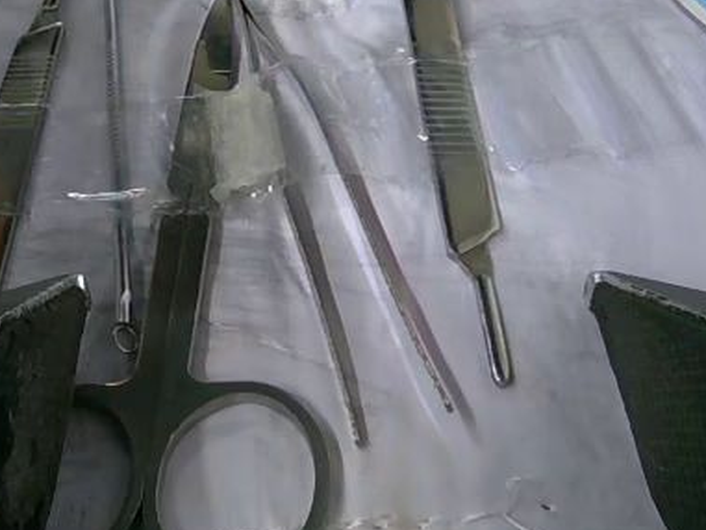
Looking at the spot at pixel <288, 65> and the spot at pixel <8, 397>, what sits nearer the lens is the spot at pixel <8, 397>.
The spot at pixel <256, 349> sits 98 millimeters from the camera.
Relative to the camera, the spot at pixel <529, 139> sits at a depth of 128 millimeters.
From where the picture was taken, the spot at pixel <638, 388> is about 92 millimeters away.
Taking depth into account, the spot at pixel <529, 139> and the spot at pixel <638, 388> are 51 millimeters apart.
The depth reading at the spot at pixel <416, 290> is 106 millimeters.
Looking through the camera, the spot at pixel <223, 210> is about 114 millimeters away.
